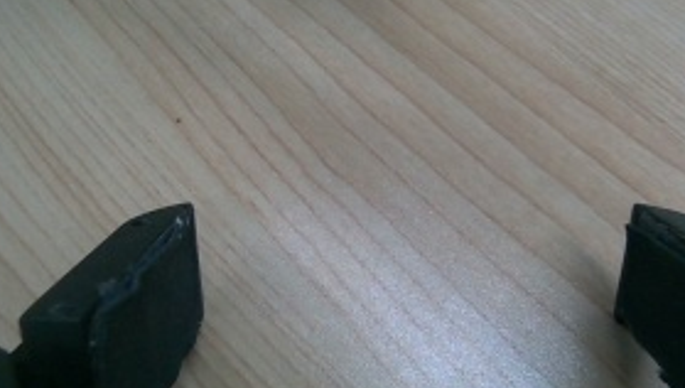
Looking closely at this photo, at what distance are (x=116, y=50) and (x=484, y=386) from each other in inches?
4.64

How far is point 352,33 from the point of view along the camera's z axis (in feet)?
0.453

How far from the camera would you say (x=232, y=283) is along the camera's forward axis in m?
0.106

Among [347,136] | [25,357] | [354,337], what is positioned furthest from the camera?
[347,136]

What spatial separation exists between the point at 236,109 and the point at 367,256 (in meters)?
0.048

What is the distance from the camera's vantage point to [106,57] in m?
0.137

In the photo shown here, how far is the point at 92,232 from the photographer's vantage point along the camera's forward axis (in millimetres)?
113

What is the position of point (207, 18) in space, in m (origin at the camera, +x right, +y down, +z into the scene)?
(-0.035, -0.046, 0.143)

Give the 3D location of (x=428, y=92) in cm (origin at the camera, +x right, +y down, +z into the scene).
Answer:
(2.1, -2.4, 12.8)

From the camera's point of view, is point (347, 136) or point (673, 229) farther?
point (347, 136)

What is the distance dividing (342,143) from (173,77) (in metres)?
0.046

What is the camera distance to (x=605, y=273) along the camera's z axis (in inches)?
4.07

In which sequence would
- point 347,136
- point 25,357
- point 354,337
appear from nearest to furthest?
point 25,357
point 354,337
point 347,136

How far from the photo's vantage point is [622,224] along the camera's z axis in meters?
0.109

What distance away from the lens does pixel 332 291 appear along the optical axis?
104mm

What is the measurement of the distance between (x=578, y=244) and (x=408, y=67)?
0.058m

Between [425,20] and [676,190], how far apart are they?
0.237 ft

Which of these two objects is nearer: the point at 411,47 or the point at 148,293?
the point at 148,293

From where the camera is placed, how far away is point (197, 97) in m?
0.129

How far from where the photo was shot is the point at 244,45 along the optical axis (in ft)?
0.451

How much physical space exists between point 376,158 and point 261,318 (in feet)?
0.140

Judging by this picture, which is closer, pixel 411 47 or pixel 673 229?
pixel 673 229

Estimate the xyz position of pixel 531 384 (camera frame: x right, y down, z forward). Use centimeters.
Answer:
(3.4, 3.4, 9.4)
